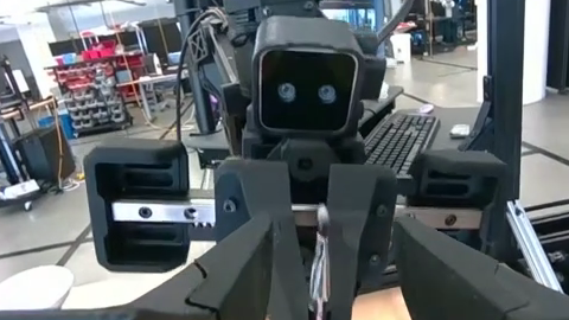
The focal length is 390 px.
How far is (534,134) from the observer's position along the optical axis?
3266 millimetres

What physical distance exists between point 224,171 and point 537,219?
0.677 metres

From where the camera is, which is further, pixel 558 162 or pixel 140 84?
pixel 140 84

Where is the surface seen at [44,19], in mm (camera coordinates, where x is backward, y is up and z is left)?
(-4852, 1744, 2976)

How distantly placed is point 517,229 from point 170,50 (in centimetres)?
567.8

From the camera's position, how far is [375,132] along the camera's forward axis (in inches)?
39.83

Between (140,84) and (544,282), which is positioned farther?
(140,84)

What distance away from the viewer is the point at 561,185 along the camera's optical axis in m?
2.453

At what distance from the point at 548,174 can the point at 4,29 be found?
581.3cm

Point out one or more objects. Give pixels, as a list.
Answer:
- brush (320, 257)

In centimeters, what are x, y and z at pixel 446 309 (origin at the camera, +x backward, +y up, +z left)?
(-7.5, -3.0, -3.2)

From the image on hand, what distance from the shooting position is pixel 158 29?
5458mm

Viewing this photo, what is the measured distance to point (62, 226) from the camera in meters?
3.030

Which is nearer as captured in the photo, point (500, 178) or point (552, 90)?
point (500, 178)

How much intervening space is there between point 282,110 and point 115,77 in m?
5.880

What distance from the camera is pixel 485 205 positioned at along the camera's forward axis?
0.583 feet

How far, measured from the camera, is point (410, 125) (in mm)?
1043

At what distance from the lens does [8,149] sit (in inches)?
143.79
